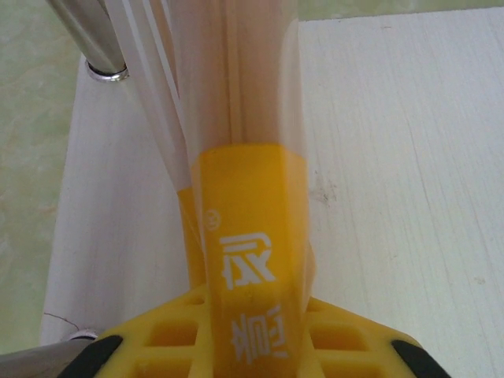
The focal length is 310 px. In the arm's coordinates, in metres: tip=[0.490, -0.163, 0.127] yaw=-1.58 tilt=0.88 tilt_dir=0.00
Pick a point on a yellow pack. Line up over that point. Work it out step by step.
Yellow pack: at (244, 236)
Going straight down, the gripper lands at: (255, 285)
Gap right in the image ≈ -0.001 m
Gap up in the image ≈ 0.005 m
Image right, in the arm's axes = (cos(yaw), sin(yaw)) = (cos(-1.58), sin(-1.58)) = (-0.009, -1.000)
Image up, in the arm's axes = (-sin(yaw), cos(yaw)) = (1.000, -0.009)
Move = gap right × image right + gap up × image up = -0.001 × (-0.009, -1.000) + 0.005 × (1.000, -0.009) = (0.005, 0.001) m
New position = tip + move = (0.490, -0.163) + (0.005, 0.001) = (0.495, -0.162) m
Length of the move = √(0.005² + 0.001²) = 0.005 m
Lined up to begin with (within 0.02 m)? 0.005 < 0.02, so yes
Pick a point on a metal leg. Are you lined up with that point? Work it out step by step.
Metal leg: at (87, 39)
Going straight down, the gripper lands at: (255, 285)
Gap right in the image ≈ -0.087 m
Gap up in the image ≈ 0.119 m
Image right, in the arm's axes = (cos(yaw), sin(yaw)) = (cos(-1.58), sin(-1.58)) = (-0.009, -1.000)
Image up, in the arm's axes = (-sin(yaw), cos(yaw)) = (1.000, -0.009)
Move = gap right × image right + gap up × image up = -0.087 × (-0.009, -1.000) + 0.119 × (1.000, -0.009) = (0.120, 0.086) m
New position = tip + move = (0.490, -0.163) + (0.120, 0.086) = (0.610, -0.077) m
Length of the move = √(0.120² + 0.086²) = 0.148 m
Lined up (within 0.02 m)? 0.148 ≥ 0.02, so no
